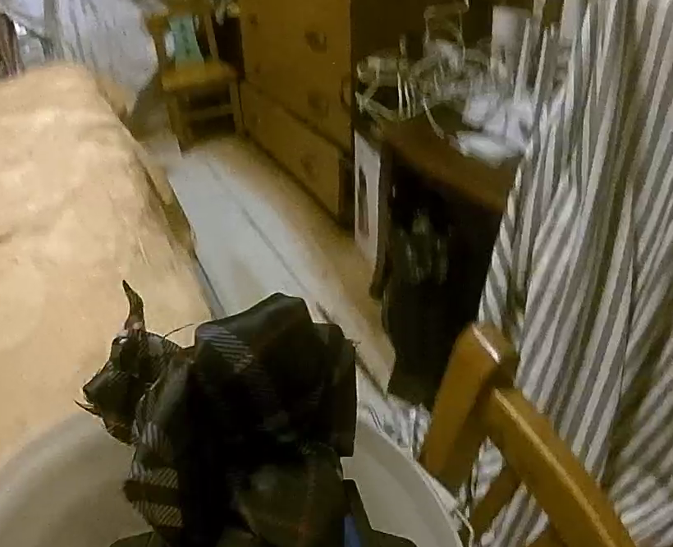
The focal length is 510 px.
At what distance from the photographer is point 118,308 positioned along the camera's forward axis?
34.5 centimetres

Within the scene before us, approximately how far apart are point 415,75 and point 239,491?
0.986 m

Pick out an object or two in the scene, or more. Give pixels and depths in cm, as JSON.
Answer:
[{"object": "dark plaid cloth", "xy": [248, 465], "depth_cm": 9.8}]

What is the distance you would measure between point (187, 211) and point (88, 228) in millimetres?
1086

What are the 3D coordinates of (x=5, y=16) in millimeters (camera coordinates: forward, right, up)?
(1848, -1516, 1362)

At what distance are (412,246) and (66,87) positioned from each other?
2.613ft

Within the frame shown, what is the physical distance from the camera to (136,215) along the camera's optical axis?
18.72 inches

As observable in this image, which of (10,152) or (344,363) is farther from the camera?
(10,152)

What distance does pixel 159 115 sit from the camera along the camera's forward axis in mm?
1956

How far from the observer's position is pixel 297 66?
1.339 meters

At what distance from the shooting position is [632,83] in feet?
1.428

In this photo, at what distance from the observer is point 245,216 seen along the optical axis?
1462 mm

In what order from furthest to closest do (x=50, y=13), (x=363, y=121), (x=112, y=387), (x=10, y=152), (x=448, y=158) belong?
(x=50, y=13) → (x=363, y=121) → (x=448, y=158) → (x=10, y=152) → (x=112, y=387)

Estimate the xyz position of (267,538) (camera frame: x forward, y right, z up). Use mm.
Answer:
(87, -12, -51)

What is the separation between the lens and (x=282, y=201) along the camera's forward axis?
5.025ft

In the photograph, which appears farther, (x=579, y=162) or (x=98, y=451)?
(x=579, y=162)

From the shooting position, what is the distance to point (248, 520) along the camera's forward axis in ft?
0.292

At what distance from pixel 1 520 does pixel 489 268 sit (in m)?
0.634
